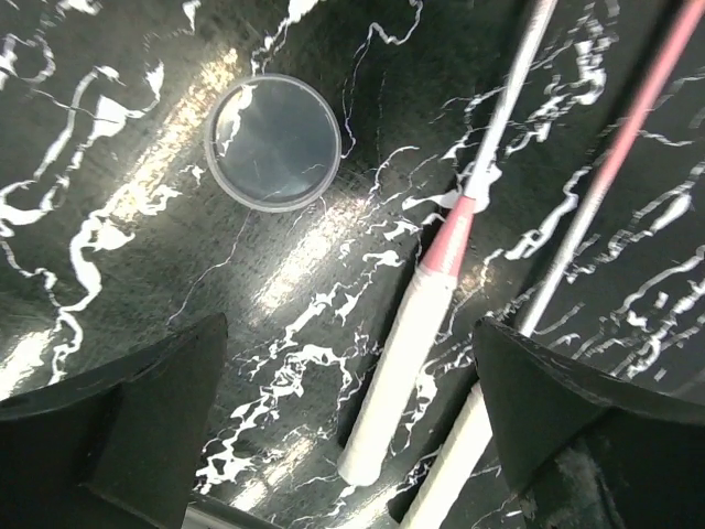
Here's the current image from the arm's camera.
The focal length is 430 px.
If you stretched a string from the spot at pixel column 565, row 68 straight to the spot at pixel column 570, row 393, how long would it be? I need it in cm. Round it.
20 cm

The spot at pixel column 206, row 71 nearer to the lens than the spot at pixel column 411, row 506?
yes

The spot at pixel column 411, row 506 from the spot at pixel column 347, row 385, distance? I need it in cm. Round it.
13 cm

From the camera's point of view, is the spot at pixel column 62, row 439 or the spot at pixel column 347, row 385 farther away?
the spot at pixel column 347, row 385

